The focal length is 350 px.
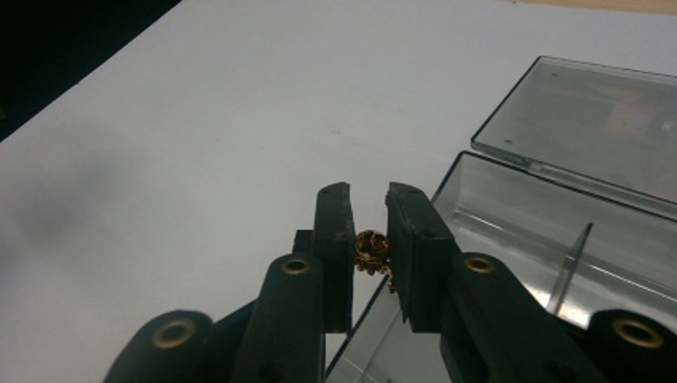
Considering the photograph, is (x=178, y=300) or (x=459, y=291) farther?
(x=178, y=300)

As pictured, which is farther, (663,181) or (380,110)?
(380,110)

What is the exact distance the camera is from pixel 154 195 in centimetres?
26.9

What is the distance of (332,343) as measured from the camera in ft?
0.576

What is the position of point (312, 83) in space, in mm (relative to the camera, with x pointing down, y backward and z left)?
(-92, -296, 22)

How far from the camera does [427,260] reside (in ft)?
0.229

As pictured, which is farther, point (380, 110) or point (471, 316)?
point (380, 110)

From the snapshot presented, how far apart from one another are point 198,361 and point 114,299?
22.2 cm

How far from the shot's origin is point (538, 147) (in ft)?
0.676

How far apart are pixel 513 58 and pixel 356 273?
0.196 meters

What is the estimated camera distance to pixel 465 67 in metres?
0.260

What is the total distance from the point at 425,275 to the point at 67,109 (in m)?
0.454

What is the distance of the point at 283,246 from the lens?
215 mm

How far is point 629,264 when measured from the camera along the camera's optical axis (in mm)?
154

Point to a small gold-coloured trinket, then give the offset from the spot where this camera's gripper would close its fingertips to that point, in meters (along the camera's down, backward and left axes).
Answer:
[371, 249], offset (0.009, 0.023, 0.000)

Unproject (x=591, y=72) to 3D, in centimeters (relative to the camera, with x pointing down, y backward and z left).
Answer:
(-7.7, -22.4, -16.5)

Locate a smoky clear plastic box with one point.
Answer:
(518, 240)

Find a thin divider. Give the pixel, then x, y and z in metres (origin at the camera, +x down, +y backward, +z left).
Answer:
[569,257], at (0.032, -0.166, -0.111)

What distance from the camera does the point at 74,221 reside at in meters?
0.277

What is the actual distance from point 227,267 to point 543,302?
0.573 ft
